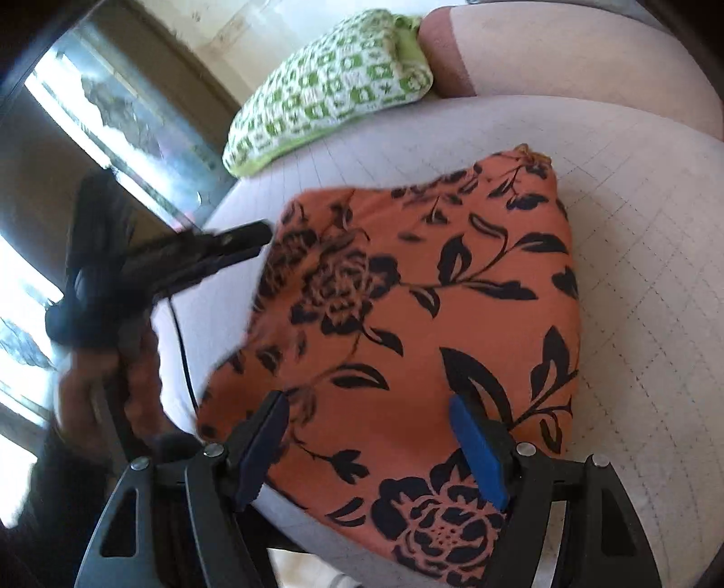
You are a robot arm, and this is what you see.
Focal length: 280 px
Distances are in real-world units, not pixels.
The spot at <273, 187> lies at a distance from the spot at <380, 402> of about five hundred seventeen millimetres.
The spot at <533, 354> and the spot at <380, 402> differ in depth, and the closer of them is the spot at <533, 354>.
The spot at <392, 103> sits four hundred fourteen millimetres from the camera.
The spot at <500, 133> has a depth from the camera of two hundred ninety-nine millimetres.
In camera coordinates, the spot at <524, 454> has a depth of sixty-nine millimetres.
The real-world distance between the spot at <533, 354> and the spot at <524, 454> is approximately fifty-eight millimetres.
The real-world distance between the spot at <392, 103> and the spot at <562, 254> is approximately four hundred seventy-three millimetres.
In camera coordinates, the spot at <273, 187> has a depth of five hundred two millimetres.
